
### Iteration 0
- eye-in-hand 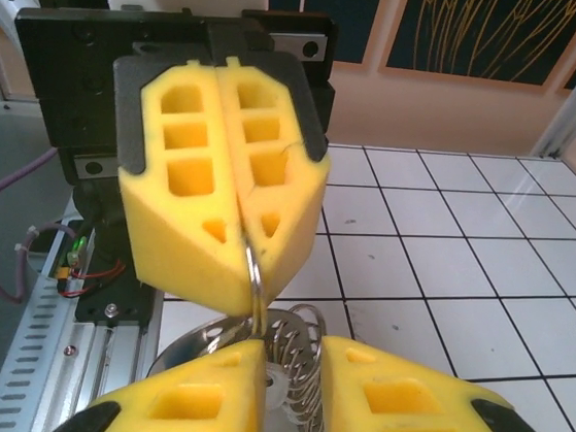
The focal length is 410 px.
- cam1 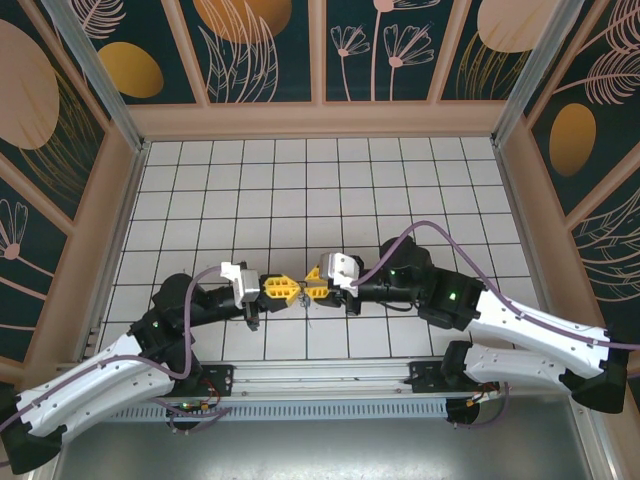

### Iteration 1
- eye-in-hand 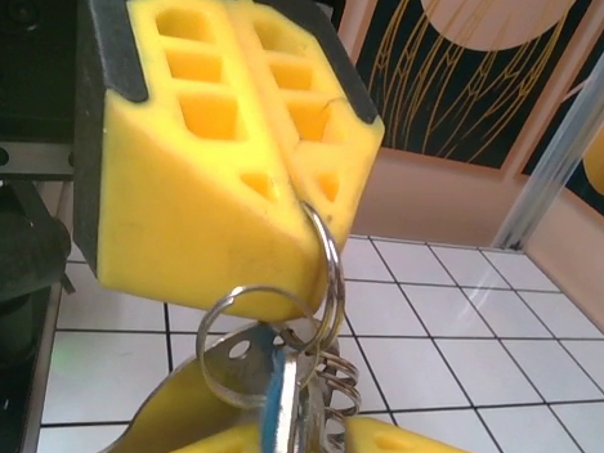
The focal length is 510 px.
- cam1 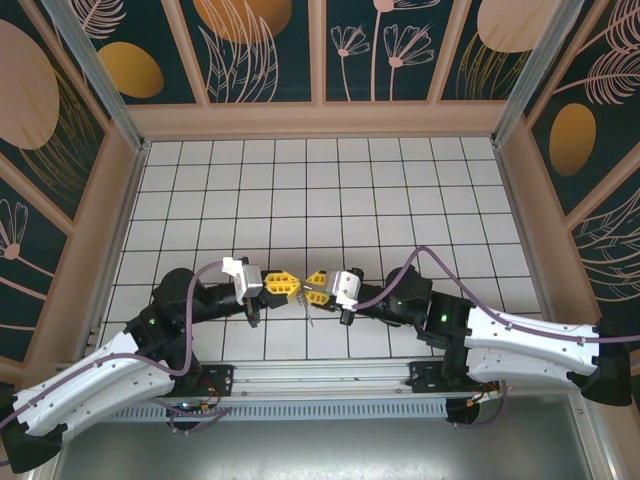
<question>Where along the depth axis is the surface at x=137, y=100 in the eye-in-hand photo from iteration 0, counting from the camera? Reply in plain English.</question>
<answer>It's roughly 10 cm from the lens.</answer>
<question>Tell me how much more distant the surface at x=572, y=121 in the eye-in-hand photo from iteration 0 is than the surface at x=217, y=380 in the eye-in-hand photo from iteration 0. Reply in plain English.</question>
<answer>71 cm, approximately.</answer>
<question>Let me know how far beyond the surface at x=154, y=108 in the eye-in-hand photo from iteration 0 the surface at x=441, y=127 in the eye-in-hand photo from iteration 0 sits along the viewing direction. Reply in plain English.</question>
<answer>Around 67 cm, I think.</answer>
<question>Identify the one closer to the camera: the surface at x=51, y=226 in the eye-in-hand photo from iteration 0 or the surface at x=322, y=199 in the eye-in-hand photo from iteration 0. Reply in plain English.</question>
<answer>Should be the surface at x=322, y=199 in the eye-in-hand photo from iteration 0.</answer>
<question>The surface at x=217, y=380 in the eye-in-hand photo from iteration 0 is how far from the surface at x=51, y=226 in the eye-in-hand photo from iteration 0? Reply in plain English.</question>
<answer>It's about 47 cm.</answer>
